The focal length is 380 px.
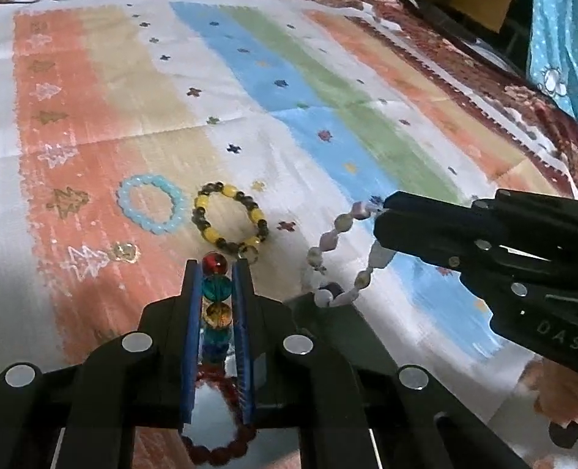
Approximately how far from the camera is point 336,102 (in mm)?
568

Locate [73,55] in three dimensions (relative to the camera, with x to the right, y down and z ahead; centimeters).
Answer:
(-31.2, -26.3, 44.3)

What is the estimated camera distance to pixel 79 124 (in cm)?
36.7

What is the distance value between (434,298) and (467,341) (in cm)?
5.9

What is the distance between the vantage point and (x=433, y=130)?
62.6cm

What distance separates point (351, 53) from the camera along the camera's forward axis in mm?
737

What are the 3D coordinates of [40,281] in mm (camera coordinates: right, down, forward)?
(-193, 44, 249)

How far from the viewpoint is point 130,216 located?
32.1 centimetres

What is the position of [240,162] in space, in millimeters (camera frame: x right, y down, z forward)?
(-53, -80, 413)

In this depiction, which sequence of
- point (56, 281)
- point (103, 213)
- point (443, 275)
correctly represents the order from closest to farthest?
point (56, 281) → point (103, 213) → point (443, 275)

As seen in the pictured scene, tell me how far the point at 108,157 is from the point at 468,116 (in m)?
0.73

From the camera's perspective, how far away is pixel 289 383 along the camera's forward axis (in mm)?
77

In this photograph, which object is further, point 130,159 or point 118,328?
point 130,159

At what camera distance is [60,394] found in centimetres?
6.2

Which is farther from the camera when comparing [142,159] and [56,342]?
[142,159]

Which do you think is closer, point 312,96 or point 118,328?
point 118,328

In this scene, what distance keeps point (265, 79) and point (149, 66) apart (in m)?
0.18

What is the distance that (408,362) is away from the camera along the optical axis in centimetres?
31.6

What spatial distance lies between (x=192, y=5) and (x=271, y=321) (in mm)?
777

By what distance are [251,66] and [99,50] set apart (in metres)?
0.24

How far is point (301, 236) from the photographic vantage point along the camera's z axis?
1.226 feet

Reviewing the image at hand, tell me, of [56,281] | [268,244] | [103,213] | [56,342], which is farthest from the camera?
[268,244]

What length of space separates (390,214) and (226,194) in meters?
0.24
